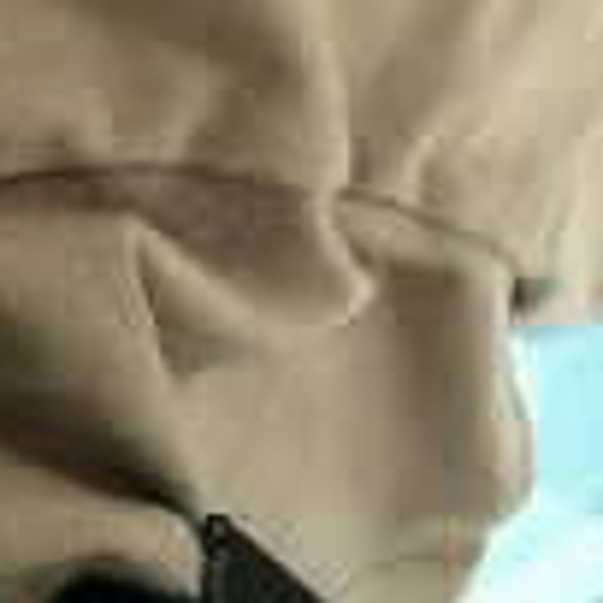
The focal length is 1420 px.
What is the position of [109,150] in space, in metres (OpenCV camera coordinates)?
(-0.023, -0.018, 0.168)

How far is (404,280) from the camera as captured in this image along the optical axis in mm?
236

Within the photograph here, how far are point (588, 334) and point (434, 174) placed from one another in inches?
5.04

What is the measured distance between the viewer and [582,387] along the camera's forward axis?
359 mm

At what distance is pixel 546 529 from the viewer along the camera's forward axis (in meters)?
0.39

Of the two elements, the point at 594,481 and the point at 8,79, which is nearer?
the point at 8,79

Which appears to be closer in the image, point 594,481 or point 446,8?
point 446,8

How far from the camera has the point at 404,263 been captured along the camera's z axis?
0.762 ft

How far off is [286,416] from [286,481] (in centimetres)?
1.5

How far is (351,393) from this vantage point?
24.8cm

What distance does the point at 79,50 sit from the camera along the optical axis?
16.0 cm

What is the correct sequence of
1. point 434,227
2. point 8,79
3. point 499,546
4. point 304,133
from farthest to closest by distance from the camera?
point 499,546 → point 434,227 → point 304,133 → point 8,79

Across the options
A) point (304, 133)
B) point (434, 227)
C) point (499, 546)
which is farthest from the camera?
point (499, 546)

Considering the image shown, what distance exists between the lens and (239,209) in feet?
0.62

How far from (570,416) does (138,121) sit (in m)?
0.22

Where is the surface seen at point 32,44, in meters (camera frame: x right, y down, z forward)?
(-0.029, -0.028, 0.154)

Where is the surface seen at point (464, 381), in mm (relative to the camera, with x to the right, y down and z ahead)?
(29, 14, 256)

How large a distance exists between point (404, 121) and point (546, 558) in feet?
0.73

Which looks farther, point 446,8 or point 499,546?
point 499,546

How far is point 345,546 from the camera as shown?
272 millimetres

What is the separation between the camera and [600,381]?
368 millimetres

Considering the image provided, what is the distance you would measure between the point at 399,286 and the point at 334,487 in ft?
0.14

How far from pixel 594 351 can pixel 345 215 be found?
0.499 feet
